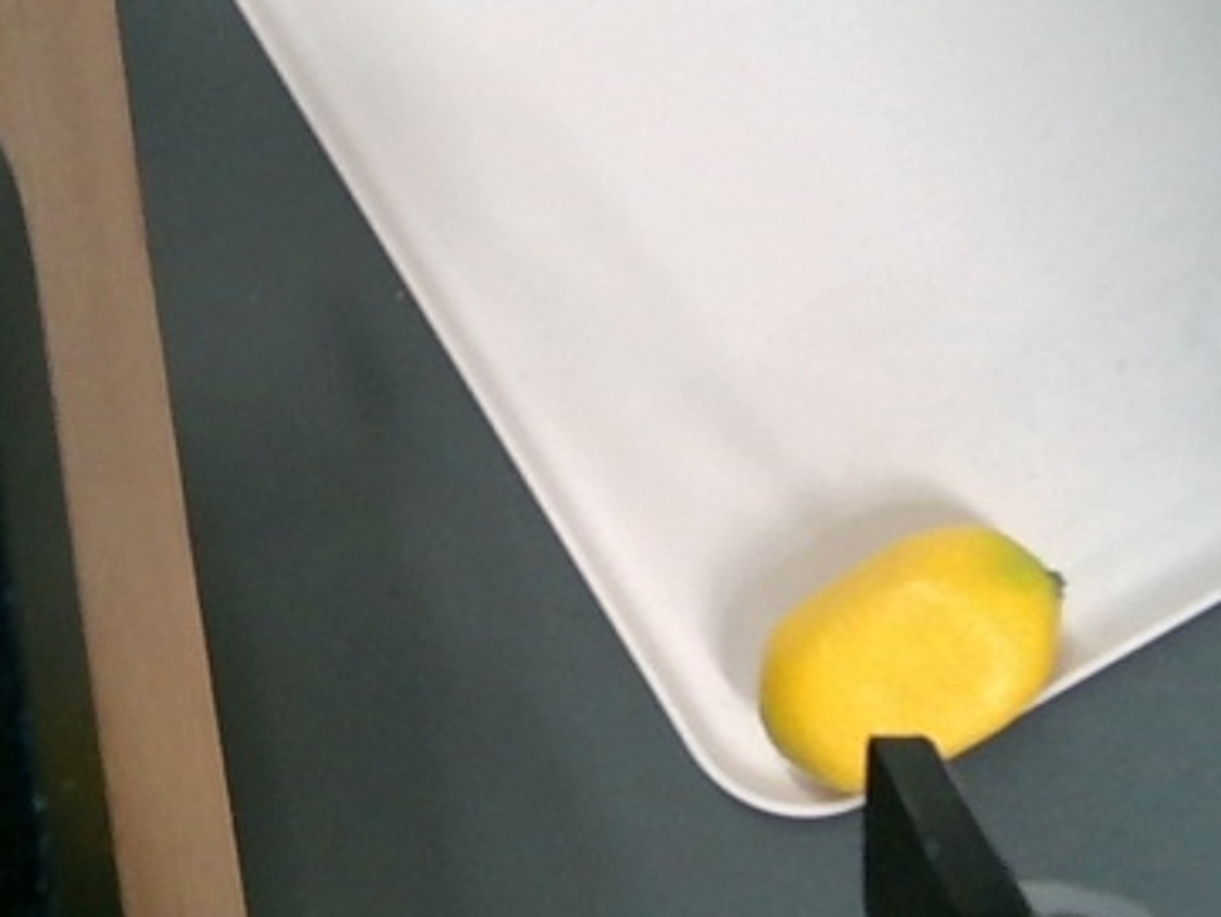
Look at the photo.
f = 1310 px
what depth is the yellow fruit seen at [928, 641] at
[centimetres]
31.9

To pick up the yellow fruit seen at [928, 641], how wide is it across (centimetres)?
5.1

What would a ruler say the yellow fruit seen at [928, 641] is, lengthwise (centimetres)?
8.1

